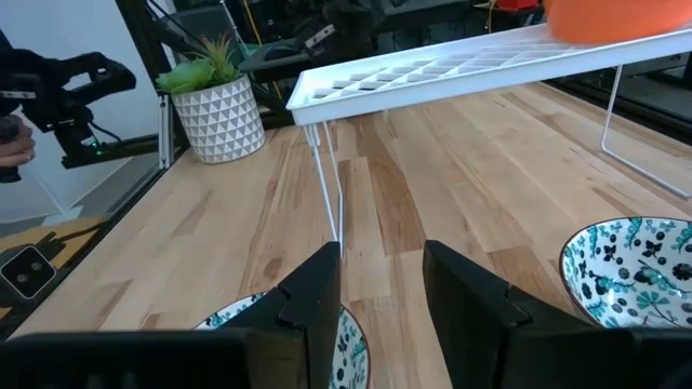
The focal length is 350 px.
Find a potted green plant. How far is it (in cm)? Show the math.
Pixel: (205, 84)
Endpoints: (192, 62), (240, 157)
Size in pixels = √((240 - 192)² + (157 - 62)²) = 106 px
True size ≈ 17.6 cm
Distance from the camera = focal length × true size / size in pixels = 350 × 17.6 / 106 = 58.1 cm
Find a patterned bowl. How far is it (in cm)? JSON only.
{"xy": [625, 257], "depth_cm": 23.3}
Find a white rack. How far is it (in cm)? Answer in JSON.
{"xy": [407, 69], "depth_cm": 32.5}
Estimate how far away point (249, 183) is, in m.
0.528
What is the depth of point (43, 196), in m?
2.320
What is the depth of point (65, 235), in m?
0.432
